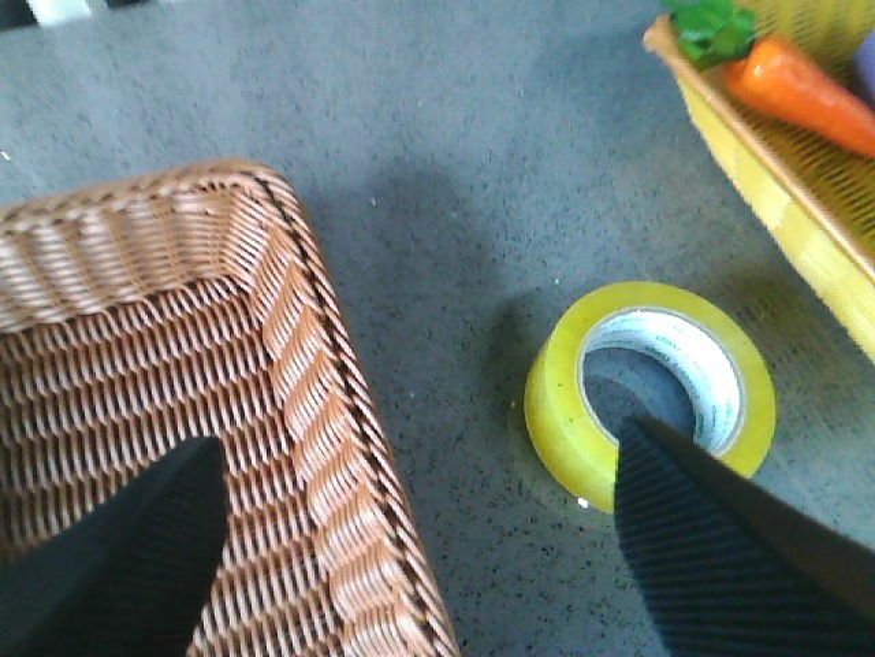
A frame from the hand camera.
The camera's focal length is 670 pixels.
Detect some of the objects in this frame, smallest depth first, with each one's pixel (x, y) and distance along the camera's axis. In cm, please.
yellow tape roll: [726, 379], 33.3 cm
brown wicker basket: [140, 318], 35.5 cm
yellow basket: [816, 199], 36.1 cm
orange toy carrot: [769, 74], 41.1 cm

